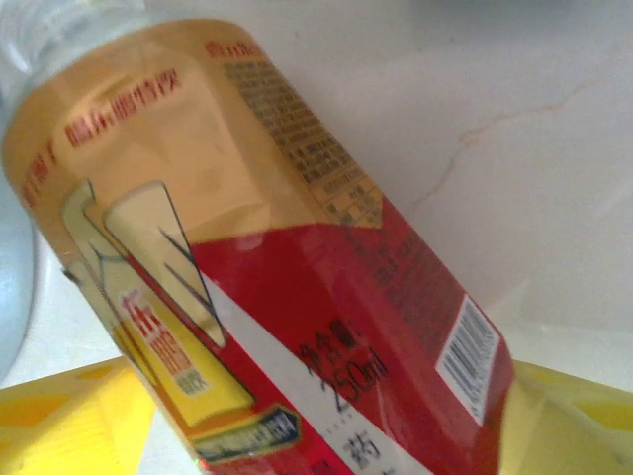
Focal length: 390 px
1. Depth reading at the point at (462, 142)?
Estimated at 9.9 cm.
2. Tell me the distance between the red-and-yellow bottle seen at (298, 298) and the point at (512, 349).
About 7.7 cm apart.
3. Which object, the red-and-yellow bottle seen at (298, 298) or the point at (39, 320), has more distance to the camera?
It's the point at (39, 320).
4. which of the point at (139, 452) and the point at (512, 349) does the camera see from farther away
The point at (512, 349), I'd say.
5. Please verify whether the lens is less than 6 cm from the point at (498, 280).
nope
